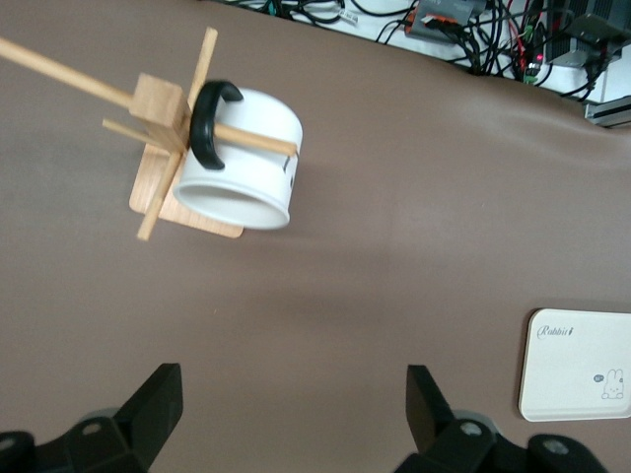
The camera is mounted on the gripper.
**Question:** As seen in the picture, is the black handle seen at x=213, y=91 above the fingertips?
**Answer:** yes

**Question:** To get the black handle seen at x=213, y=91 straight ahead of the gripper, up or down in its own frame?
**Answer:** up

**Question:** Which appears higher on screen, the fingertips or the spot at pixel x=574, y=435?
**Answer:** the fingertips

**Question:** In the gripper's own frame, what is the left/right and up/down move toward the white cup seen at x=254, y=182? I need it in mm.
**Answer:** left 36 millimeters / up 94 millimeters

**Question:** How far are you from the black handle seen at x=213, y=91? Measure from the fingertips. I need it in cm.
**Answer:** 19.2 centimeters

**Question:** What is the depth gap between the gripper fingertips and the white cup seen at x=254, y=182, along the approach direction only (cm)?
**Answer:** 12.3 centimeters

